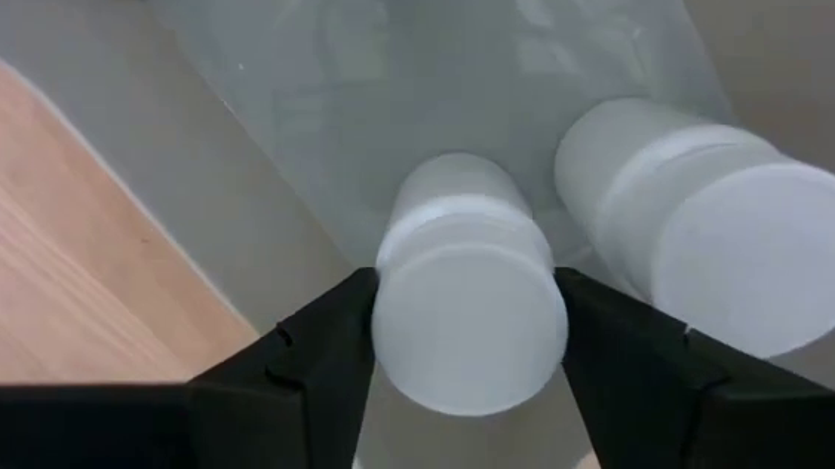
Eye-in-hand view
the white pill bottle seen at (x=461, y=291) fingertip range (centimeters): 2.9
